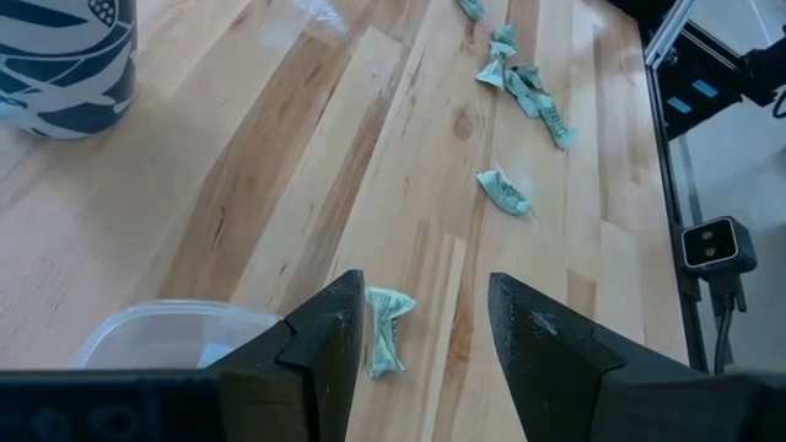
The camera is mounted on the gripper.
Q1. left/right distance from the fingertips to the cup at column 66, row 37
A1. left: 13.9 cm

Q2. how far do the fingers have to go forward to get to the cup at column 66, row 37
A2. about 7.3 cm

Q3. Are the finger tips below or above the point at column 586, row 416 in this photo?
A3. above

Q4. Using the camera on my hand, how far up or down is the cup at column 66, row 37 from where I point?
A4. up: 7.2 cm

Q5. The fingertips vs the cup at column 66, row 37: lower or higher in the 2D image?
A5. lower

